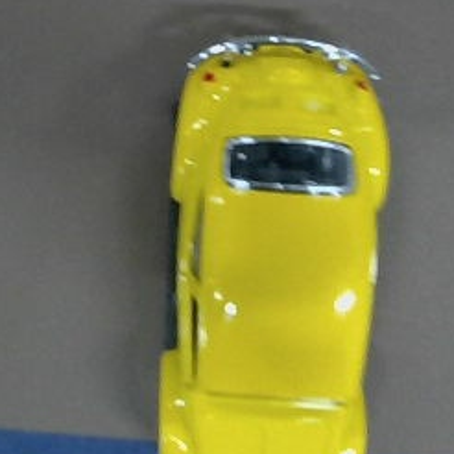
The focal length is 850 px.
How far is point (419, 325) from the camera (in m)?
0.205
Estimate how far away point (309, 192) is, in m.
0.167
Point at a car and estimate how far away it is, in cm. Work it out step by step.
Location: (281, 146)
Opposite edges: (169, 264), (375, 275)
Size in pixels = sqrt((375 - 169)^2 + (275 - 264)^2) = 206 px
Real size: about 4.3 cm
Depth = focal length * real size / size in pixels = 850 * 4.3 / 206 = 17.7 cm
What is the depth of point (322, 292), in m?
0.167
